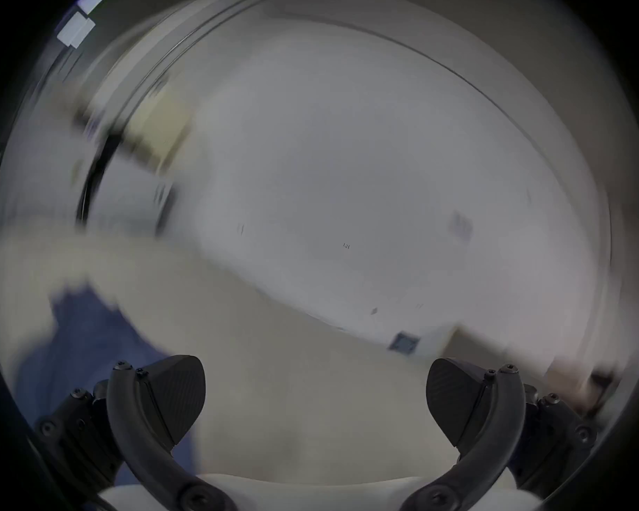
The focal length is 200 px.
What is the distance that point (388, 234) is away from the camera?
1170 mm

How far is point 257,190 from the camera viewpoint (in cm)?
119.6

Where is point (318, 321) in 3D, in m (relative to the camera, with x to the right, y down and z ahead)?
(-0.006, 0.365, 1.061)

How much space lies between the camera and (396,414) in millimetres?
444

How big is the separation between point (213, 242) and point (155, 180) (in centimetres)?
57.3

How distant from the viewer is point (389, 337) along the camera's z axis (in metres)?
1.163

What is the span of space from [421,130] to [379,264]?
1.062 meters

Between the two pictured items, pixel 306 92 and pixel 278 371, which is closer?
pixel 278 371

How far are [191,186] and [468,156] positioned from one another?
2.119 metres

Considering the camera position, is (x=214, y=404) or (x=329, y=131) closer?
(x=214, y=404)

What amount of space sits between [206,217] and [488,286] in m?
2.111

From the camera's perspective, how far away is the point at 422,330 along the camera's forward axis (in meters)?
1.157

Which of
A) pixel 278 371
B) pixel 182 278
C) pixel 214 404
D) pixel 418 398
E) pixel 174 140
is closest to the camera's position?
pixel 214 404

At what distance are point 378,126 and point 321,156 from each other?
1.551 ft

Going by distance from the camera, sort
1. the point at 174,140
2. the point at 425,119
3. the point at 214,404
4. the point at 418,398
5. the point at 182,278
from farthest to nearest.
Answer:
the point at 425,119
the point at 174,140
the point at 182,278
the point at 418,398
the point at 214,404

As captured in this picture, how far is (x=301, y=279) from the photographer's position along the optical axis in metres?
1.183

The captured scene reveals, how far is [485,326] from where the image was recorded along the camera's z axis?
1136mm

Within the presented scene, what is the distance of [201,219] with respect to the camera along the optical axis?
3.962ft

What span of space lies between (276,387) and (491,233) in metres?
1.671

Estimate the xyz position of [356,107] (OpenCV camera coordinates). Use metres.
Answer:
(0.264, -1.074, 1.168)

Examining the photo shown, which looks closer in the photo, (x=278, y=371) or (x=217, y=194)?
(x=278, y=371)

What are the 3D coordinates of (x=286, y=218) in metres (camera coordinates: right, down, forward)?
(-0.204, -0.227, 1.190)

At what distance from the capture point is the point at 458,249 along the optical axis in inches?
45.40
